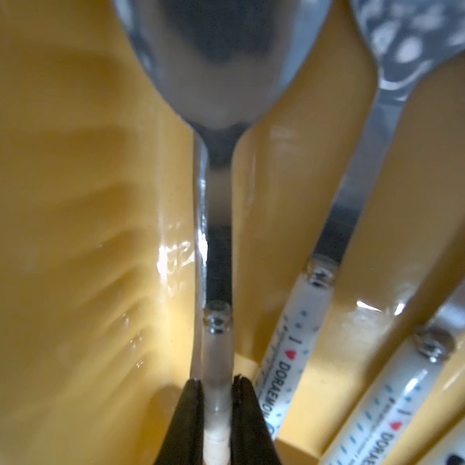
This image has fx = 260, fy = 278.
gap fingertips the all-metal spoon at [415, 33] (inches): 4.1
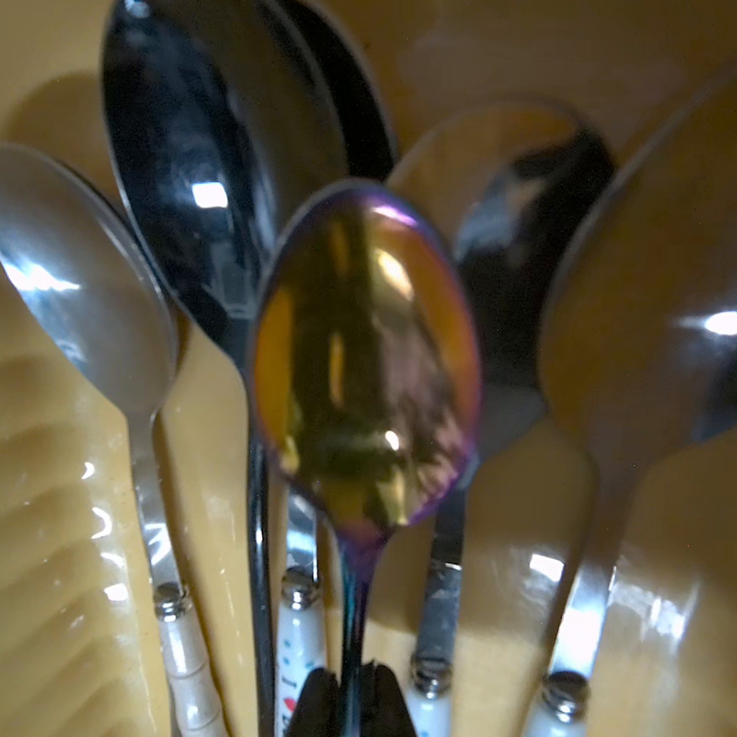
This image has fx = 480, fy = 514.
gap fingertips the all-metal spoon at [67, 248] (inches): 3.6
